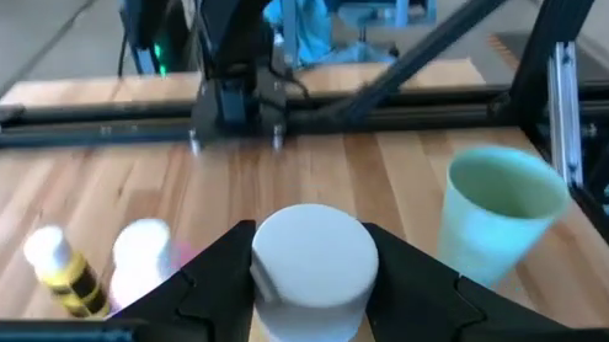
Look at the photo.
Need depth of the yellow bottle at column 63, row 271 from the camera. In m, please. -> I'd estimate 0.296 m.
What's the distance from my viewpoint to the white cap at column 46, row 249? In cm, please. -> About 28.5 cm.
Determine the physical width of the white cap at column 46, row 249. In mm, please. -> It measures about 31 mm.
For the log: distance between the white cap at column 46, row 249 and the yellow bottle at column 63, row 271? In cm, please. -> Around 2.2 cm.
